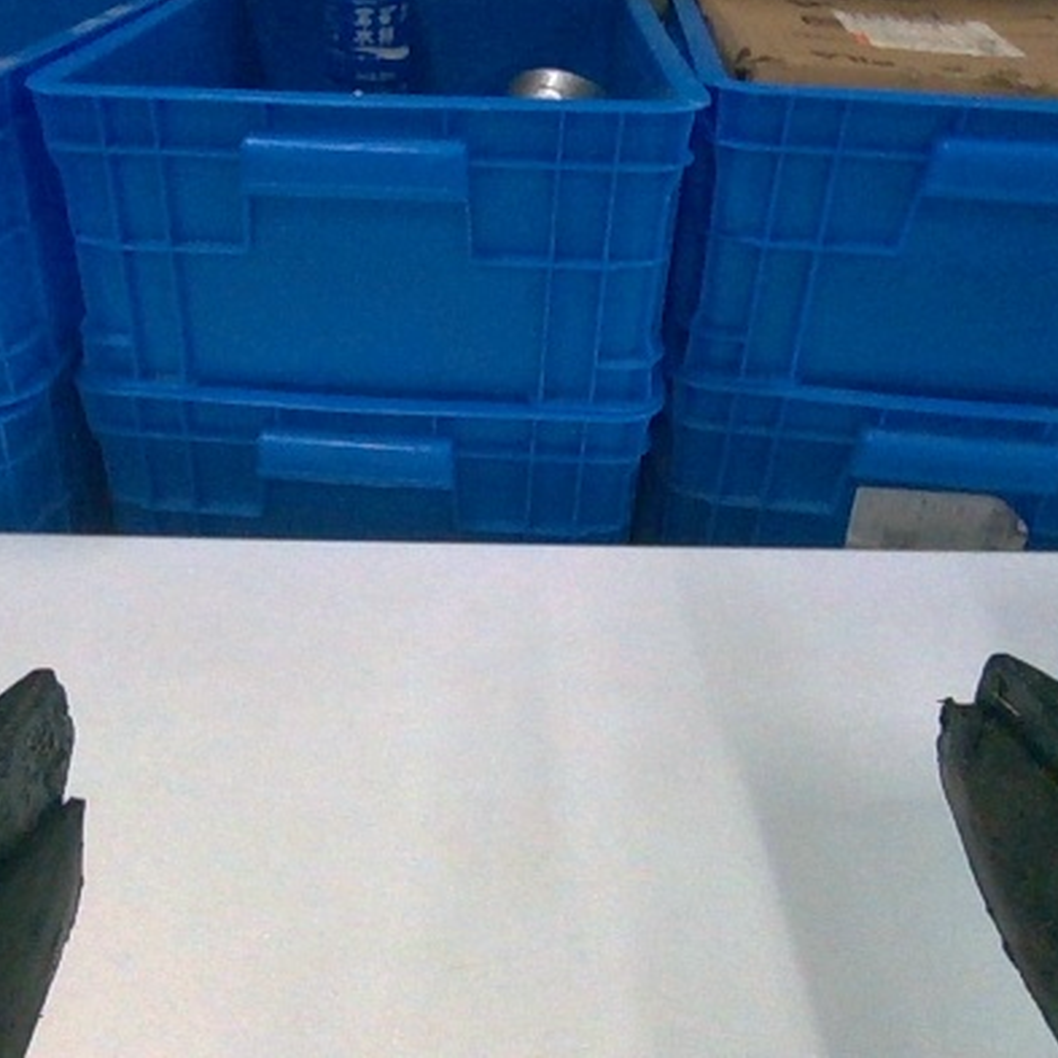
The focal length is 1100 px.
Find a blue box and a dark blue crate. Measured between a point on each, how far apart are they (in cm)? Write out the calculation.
Blue box: pixel (461, 238), depth ≈ 53.1 cm
Dark blue crate: pixel (771, 464), depth ≈ 62.3 cm
Difference in the image plane ≈ 21.1 cm
Depth difference = 62.3 - 53.1 = 9.2 cm
Distance = √(difference in the image plane² + depth difference²) = √(21.1² + 9.2²) = 23.0 cm
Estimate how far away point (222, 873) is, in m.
0.389
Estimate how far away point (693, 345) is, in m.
0.597
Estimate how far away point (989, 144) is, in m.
0.514
